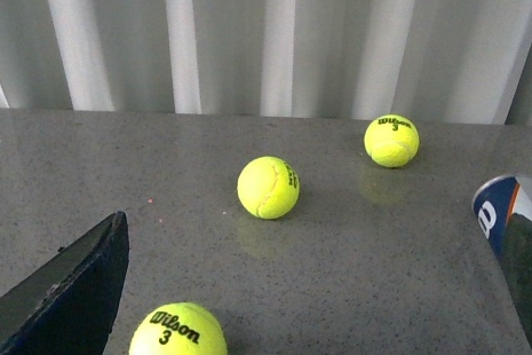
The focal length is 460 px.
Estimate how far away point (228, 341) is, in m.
0.374
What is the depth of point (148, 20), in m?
0.653
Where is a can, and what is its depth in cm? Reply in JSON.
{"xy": [507, 195], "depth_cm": 43.8}
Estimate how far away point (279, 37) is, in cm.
64.1
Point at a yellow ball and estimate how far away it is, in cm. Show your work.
Position in the image: (176, 353)
Opposite edges: (129, 353), (227, 353)
Size in the image = 227 − 129 = 98 px
Actual size ≈ 6.8 cm
Depth = focal length × actual size / size in the image = 460 × 6.8 / 98 = 31.9 cm
